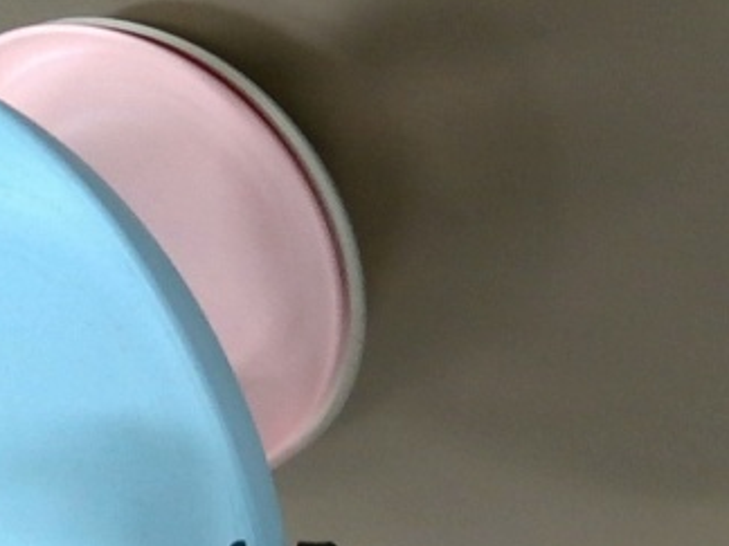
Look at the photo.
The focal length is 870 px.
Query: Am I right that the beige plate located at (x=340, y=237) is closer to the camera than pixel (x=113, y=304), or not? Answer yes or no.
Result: no
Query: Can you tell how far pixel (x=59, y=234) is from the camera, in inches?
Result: roughly 6.9 in
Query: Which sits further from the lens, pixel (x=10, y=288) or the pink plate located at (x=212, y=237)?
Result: the pink plate located at (x=212, y=237)
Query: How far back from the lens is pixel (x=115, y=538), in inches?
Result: roughly 7.7 in
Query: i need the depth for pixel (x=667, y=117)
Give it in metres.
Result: roughly 0.263 m
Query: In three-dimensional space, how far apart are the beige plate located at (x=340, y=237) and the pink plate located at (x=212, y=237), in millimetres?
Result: roughly 51 mm
